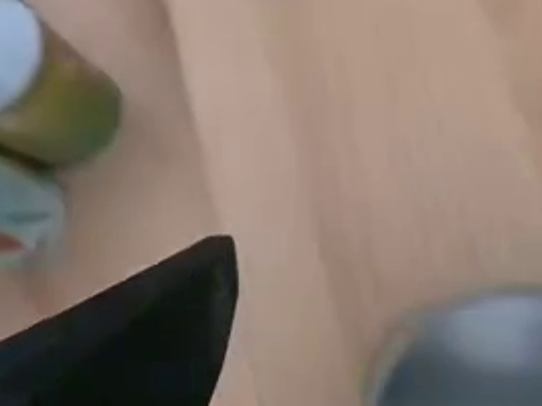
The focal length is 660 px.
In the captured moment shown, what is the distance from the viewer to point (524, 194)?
0.738ft

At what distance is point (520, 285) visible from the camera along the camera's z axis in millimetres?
220

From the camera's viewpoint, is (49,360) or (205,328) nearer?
(49,360)

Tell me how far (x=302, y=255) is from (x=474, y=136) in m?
0.075

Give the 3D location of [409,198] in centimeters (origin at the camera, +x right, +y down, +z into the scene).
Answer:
(5.0, -0.1, 23.1)

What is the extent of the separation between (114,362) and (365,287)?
0.161 meters

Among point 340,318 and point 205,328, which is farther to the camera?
point 340,318

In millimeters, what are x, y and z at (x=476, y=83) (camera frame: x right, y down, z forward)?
(76, -44, 234)

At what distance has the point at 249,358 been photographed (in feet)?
0.765

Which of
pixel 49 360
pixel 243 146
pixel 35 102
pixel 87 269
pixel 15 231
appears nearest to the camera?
pixel 49 360

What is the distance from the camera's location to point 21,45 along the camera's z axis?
1.057 feet

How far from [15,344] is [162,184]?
0.328 m

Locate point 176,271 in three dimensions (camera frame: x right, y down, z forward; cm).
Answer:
(-1.2, 0.9, 9.5)

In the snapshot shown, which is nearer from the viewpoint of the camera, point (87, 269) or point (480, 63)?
point (480, 63)

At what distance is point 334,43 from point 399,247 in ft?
0.264

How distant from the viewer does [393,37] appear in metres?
0.242

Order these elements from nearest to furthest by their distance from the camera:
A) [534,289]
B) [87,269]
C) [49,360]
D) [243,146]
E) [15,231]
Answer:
1. [49,360]
2. [534,289]
3. [243,146]
4. [15,231]
5. [87,269]

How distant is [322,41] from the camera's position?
0.246m

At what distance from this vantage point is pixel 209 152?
9.70 inches

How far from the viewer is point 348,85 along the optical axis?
24.2 cm

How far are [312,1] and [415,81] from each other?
0.168 feet

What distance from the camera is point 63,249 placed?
404 mm

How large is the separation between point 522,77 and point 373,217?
0.077m
